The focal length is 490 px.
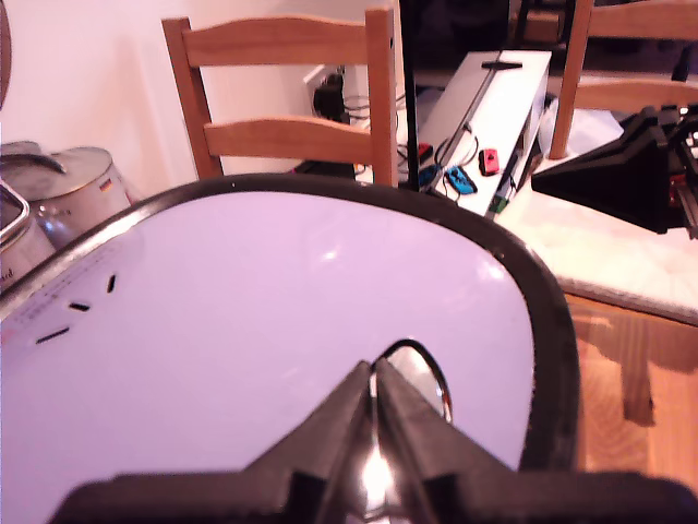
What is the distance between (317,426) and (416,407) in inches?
0.82

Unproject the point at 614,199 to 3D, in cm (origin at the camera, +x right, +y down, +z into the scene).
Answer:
(18.2, -4.2, 34.5)

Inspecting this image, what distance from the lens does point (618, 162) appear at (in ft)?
1.11

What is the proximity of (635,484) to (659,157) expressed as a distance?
32.7 centimetres

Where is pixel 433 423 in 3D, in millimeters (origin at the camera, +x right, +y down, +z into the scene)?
(15, 31, 95)

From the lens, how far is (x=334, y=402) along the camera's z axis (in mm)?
105

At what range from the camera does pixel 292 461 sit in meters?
0.08

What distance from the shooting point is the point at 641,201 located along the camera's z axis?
0.33m

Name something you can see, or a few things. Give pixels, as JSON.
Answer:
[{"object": "single button", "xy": [420, 377]}]

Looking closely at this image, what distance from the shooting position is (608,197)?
348 mm

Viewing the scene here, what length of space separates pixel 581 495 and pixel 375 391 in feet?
0.22

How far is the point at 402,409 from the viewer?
0.10 meters

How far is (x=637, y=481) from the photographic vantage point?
5.5 cm

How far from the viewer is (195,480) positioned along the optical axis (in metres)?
0.06
